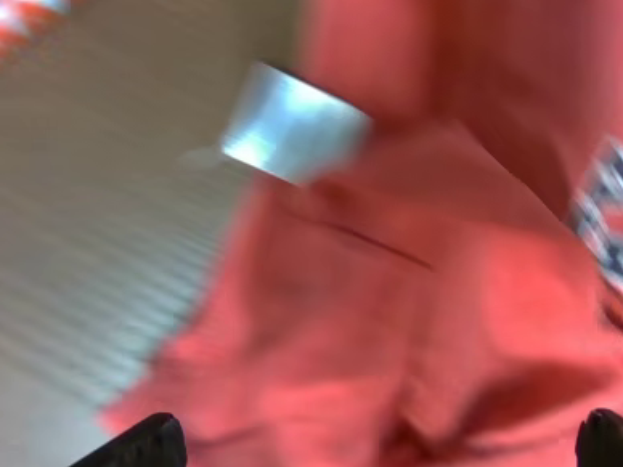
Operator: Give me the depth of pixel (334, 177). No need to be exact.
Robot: 7 in
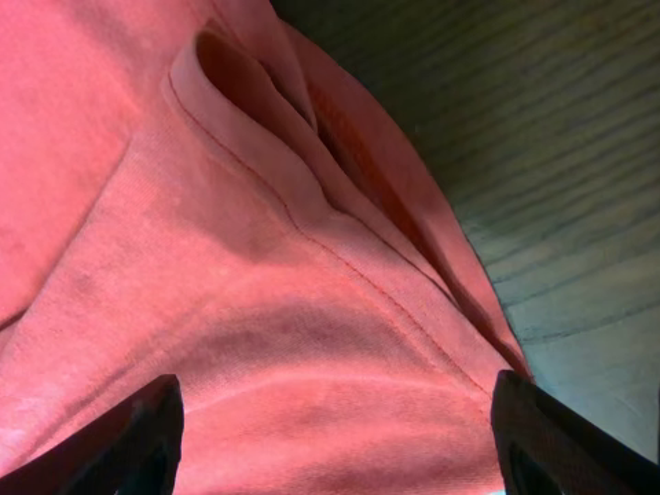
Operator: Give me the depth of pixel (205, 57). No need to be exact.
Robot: 5 in
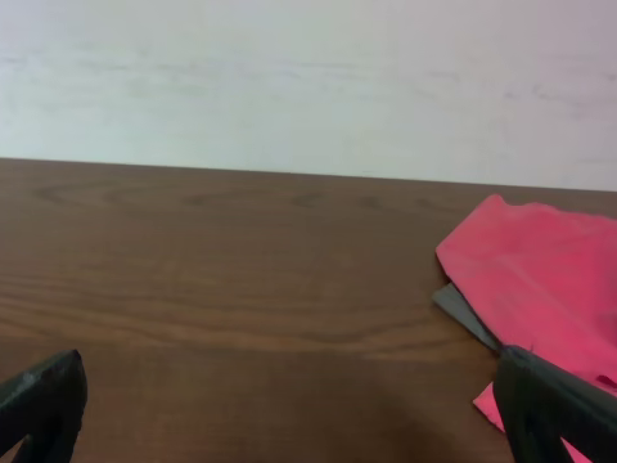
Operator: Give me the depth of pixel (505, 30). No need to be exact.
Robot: 20 in
